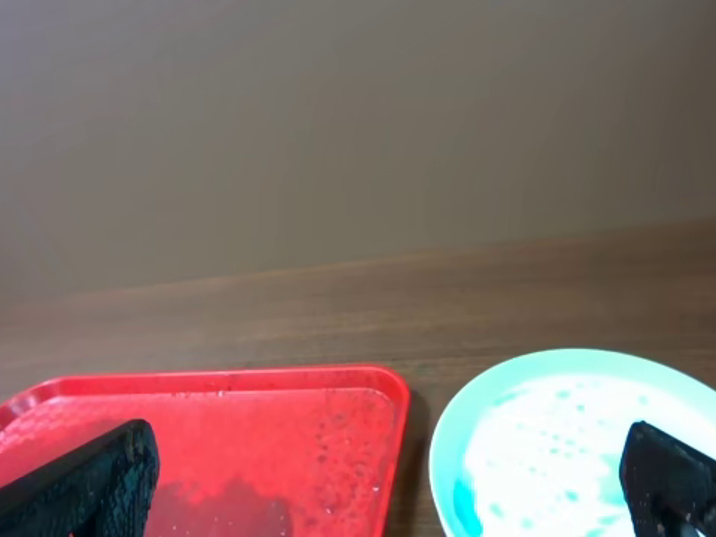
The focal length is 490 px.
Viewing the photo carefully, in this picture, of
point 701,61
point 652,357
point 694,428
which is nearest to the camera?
point 694,428

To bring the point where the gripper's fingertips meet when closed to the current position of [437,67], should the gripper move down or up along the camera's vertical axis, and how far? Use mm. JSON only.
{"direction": "up", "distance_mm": 257}

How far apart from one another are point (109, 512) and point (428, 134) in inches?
21.07

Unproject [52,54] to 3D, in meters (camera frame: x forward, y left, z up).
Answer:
(0.610, 0.371, 0.262)

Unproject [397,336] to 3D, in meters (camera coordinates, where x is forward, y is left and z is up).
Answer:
(0.468, -0.039, -0.066)

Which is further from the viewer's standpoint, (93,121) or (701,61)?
(93,121)

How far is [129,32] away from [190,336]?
14.28 inches

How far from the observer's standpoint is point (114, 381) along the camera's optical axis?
486 millimetres

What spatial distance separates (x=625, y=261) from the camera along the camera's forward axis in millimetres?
496

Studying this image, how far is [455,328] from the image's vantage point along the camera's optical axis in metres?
0.458

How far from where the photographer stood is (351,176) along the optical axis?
0.607 metres

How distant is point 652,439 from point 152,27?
64.7cm

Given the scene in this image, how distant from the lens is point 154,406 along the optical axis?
1.475 ft

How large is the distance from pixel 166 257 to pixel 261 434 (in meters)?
0.416

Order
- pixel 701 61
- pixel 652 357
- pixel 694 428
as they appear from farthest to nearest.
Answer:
pixel 701 61
pixel 652 357
pixel 694 428

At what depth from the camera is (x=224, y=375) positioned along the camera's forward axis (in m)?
0.448

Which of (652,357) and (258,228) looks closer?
(652,357)

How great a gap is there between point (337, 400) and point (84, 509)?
33.0 cm

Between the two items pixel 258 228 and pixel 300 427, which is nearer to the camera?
pixel 300 427

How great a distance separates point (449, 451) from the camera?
11.80 inches

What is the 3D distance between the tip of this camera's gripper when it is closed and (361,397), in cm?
30.7

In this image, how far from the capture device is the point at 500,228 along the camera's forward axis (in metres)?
0.600

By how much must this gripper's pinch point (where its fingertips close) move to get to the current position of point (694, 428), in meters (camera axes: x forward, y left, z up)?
(0.184, -0.198, -0.063)

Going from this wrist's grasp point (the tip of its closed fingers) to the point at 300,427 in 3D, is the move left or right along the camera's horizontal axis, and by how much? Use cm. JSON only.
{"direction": "left", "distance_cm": 5.0}

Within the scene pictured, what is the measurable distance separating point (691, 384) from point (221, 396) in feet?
1.204

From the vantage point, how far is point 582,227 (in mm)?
579

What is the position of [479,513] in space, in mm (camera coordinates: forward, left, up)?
(266, -68, -137)
